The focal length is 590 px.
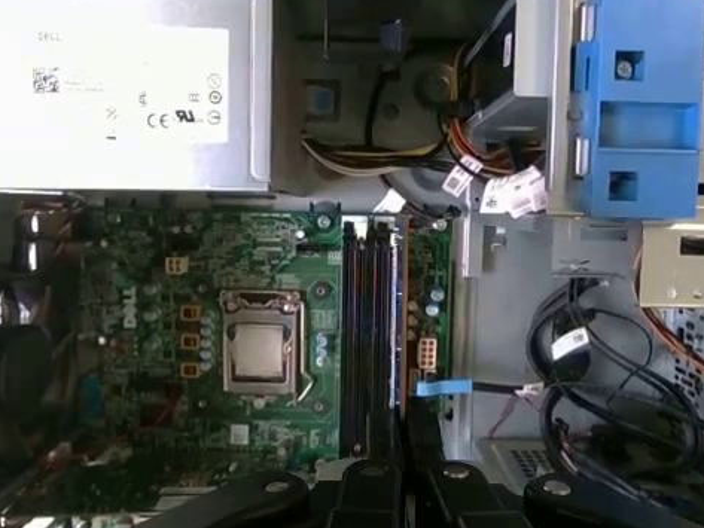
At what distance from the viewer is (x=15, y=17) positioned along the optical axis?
21.8 cm

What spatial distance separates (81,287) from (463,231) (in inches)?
9.72

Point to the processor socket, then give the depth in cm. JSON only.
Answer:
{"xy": [262, 353], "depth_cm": 37.2}

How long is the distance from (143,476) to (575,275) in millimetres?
277

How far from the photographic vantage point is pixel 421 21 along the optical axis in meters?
0.317

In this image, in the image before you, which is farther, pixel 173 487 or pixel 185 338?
pixel 185 338

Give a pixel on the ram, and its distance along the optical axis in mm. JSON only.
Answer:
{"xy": [398, 335], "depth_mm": 363}

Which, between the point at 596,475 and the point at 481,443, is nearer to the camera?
the point at 596,475

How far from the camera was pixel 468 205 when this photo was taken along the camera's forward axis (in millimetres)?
373

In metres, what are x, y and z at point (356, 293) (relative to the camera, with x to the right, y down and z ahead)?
(0.003, 0.018, 0.367)

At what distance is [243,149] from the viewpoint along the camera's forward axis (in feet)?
0.734

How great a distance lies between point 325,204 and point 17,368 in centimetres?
19.3

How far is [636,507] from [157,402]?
33.6 centimetres

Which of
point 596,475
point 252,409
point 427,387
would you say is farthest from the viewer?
point 252,409

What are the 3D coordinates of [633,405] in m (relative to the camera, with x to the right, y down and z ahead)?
(0.186, 0.094, 0.388)

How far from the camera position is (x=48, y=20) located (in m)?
0.219

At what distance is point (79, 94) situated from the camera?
0.727 ft

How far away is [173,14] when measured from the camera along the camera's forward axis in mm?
218

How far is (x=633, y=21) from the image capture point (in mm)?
206
